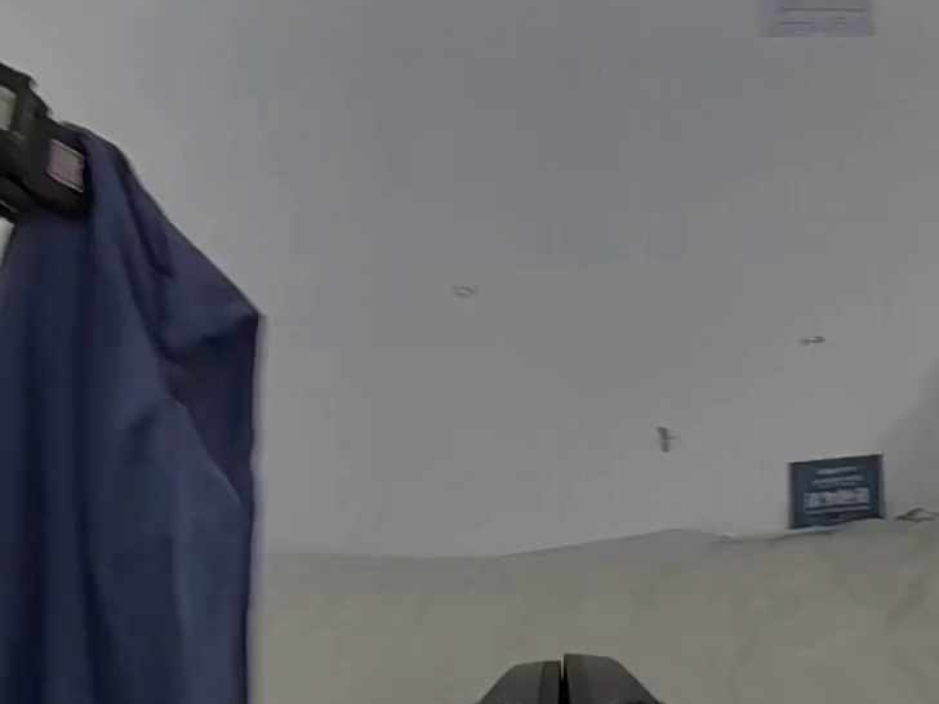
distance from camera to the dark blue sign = 1260mm.
